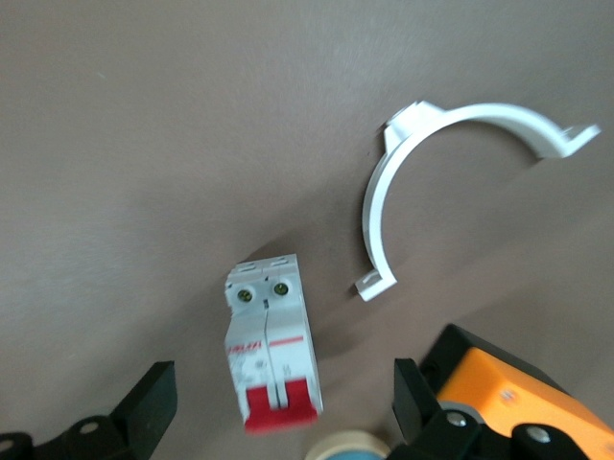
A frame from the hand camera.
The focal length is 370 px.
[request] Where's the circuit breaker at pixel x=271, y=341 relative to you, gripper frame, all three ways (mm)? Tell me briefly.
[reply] 6 millimetres to the left, 12 millimetres up and 2 millimetres back in the hand's frame.
